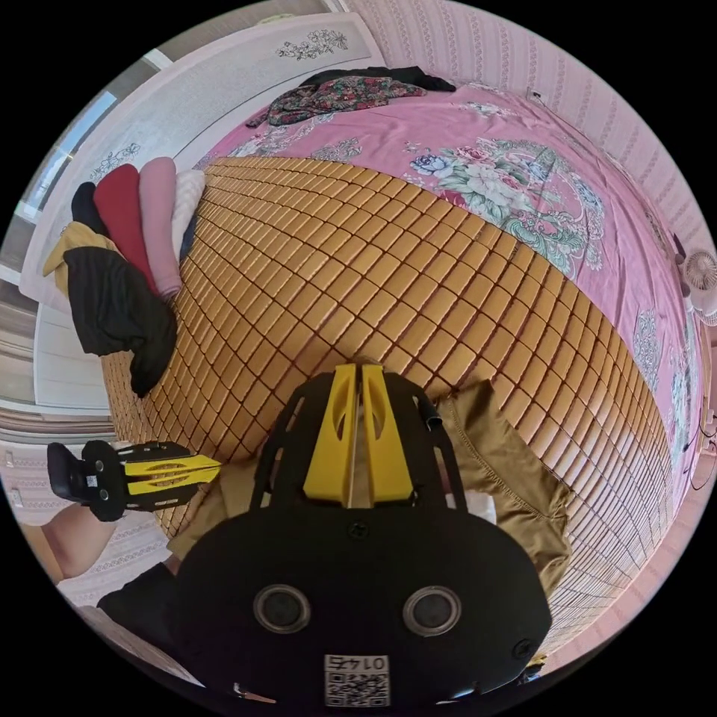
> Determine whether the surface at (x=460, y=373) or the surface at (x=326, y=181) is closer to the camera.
The surface at (x=460, y=373).
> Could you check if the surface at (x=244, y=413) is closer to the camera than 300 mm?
Yes.
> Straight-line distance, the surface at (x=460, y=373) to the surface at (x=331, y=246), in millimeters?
Around 190 mm.
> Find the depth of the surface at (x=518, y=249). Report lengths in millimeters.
Around 172 mm.
